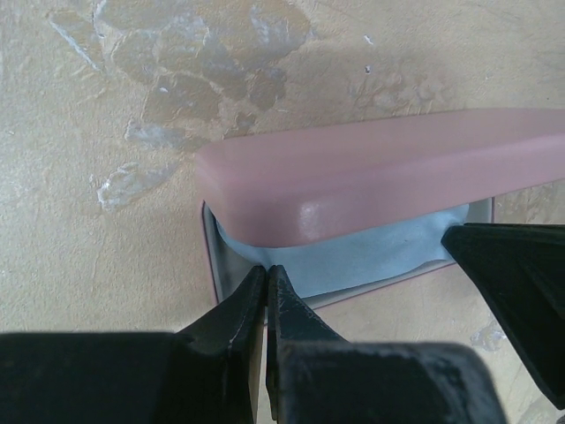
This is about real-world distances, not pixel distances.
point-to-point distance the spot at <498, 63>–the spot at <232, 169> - 189 mm
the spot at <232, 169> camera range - 90 mm
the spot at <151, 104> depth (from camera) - 132 mm
